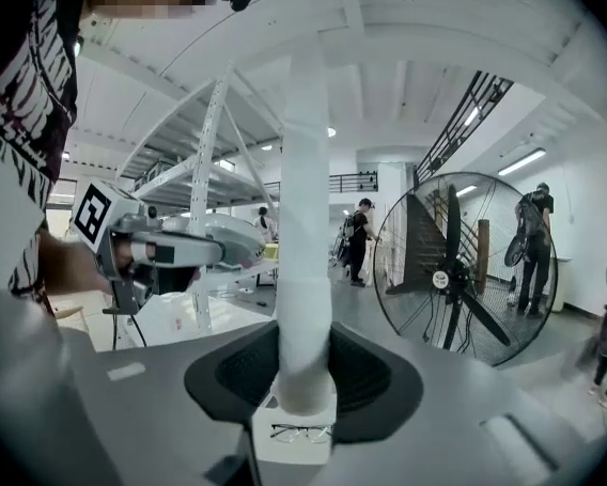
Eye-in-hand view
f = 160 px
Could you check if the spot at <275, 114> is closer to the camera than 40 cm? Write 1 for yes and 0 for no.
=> 0
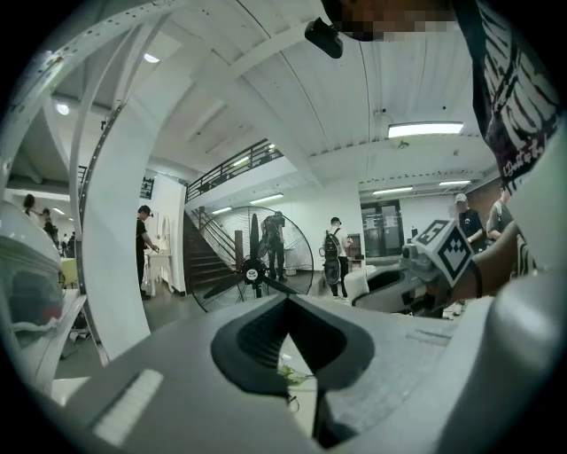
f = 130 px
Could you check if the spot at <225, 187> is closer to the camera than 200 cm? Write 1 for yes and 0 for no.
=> 0
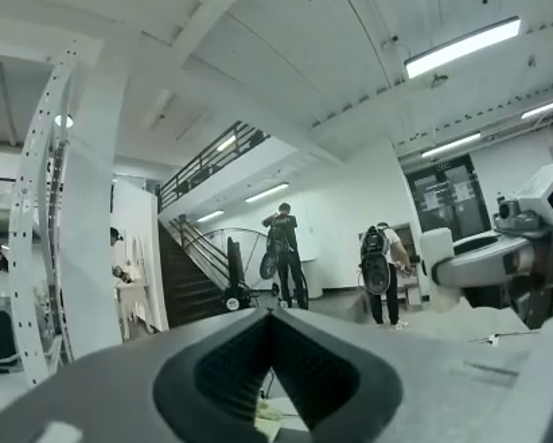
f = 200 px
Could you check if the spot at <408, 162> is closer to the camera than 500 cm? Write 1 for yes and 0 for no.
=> 1
